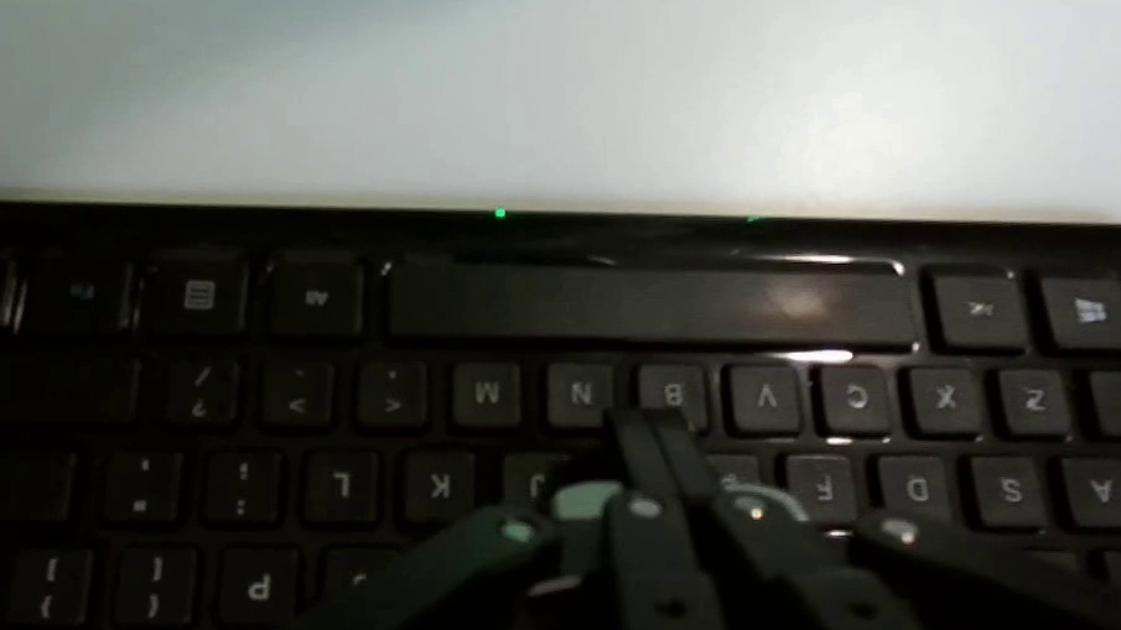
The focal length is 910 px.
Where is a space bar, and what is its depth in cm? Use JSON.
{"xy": [820, 307], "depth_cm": 19.3}
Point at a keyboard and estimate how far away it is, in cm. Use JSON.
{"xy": [72, 428], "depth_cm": 18.0}
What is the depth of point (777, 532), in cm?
12.2
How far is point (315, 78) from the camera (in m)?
0.222
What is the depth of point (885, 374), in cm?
18.9
